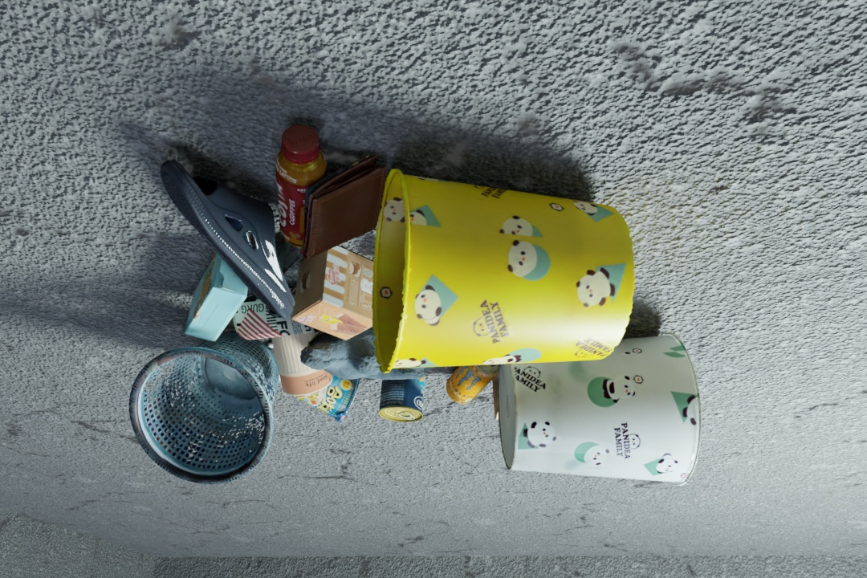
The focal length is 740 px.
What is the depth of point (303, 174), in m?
0.821
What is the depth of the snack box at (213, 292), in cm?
107.2
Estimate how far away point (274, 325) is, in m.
1.086
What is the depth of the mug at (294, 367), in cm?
118.2
